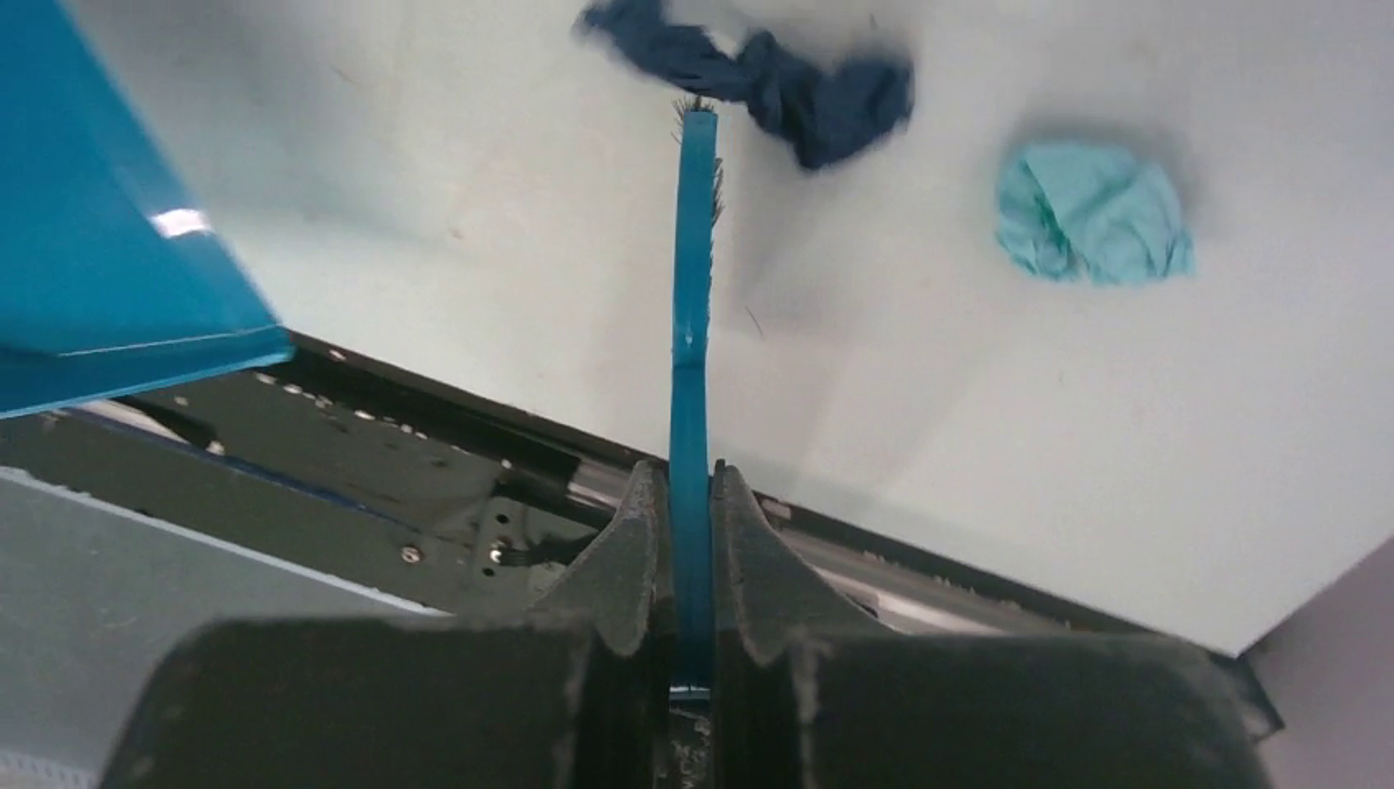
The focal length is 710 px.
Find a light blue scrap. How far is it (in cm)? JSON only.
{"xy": [1092, 212], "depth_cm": 22.3}
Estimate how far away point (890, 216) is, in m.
0.25
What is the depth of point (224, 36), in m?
0.24
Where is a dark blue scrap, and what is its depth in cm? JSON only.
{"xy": [758, 74], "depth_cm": 22.0}
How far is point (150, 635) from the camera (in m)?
0.43
